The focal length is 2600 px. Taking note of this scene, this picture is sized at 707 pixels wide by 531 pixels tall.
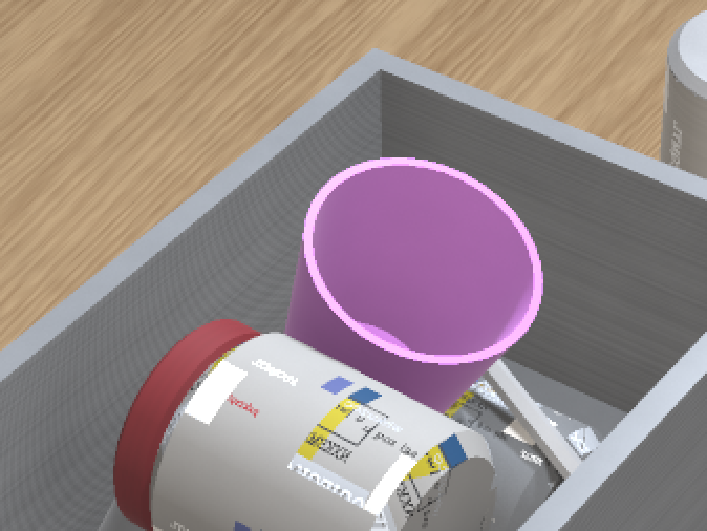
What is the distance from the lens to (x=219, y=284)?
95.7 centimetres

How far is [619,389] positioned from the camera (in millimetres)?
1011

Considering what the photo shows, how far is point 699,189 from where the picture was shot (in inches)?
36.77

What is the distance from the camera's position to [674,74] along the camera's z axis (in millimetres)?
1013

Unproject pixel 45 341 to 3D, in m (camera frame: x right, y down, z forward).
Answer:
(-0.105, 0.026, 0.879)

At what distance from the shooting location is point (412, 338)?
35.81 inches

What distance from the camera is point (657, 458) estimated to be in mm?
852

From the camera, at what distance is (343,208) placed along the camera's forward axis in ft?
2.827

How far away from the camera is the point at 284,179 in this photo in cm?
96.7

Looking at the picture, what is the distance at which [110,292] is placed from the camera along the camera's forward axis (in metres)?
0.898
